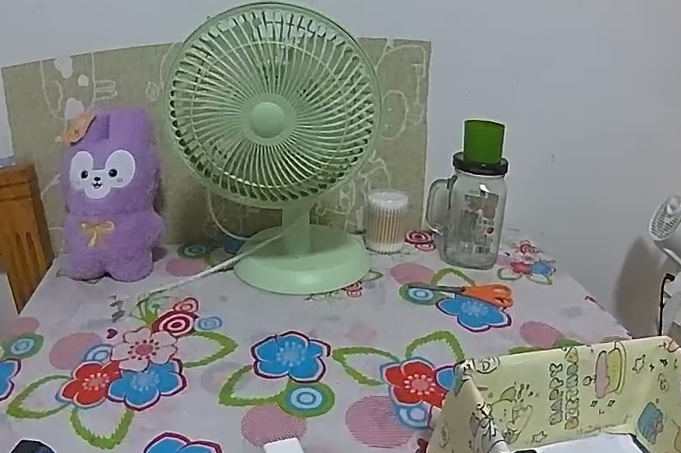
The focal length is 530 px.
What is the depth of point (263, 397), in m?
0.450
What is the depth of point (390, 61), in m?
0.659
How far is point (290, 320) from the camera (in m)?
0.562
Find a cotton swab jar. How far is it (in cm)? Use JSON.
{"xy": [384, 221], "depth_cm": 68.3}
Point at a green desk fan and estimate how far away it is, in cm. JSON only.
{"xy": [270, 94], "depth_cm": 46.4}
